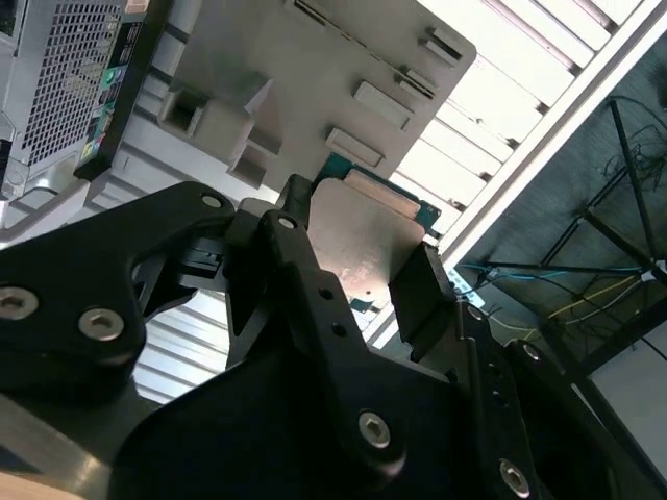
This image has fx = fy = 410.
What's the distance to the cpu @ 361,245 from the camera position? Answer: 145 millimeters.
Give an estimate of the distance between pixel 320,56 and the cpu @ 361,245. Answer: Around 266 millimeters, point to point.
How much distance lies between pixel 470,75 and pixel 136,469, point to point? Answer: They're about 397 millimeters apart.
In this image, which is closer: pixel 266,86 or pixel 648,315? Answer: Pixel 266,86, I think.
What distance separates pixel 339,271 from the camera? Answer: Its depth is about 149 millimeters.
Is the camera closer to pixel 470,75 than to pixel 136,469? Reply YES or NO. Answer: NO
